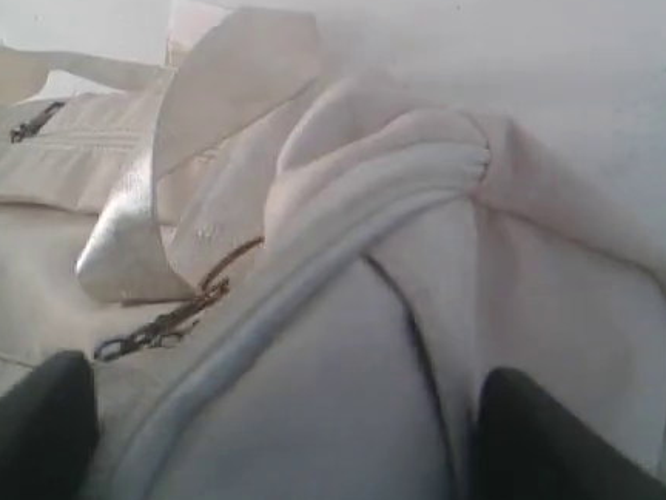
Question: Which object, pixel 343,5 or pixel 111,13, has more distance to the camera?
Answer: pixel 111,13

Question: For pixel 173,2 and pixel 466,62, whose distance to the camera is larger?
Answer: pixel 173,2

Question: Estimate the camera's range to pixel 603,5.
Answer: 12.5 in

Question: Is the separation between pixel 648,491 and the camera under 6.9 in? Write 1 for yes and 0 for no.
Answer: 1

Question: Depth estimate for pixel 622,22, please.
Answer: 12.1 in

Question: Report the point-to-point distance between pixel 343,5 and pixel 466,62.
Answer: 3.9 in

